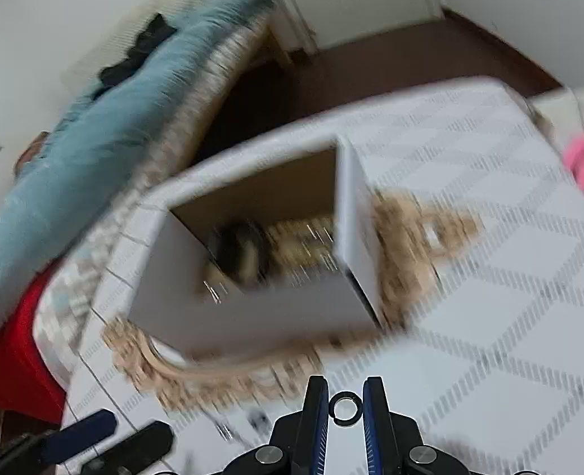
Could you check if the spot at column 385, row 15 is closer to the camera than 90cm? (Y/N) N
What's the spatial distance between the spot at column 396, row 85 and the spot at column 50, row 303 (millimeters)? Straight line: 1394mm.
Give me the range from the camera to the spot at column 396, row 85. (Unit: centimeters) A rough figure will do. The depth is 132cm.
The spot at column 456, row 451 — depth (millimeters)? 141mm or so.
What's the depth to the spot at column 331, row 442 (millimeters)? I'd say 177mm.
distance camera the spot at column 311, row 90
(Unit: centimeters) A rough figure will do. I'd say 162cm.
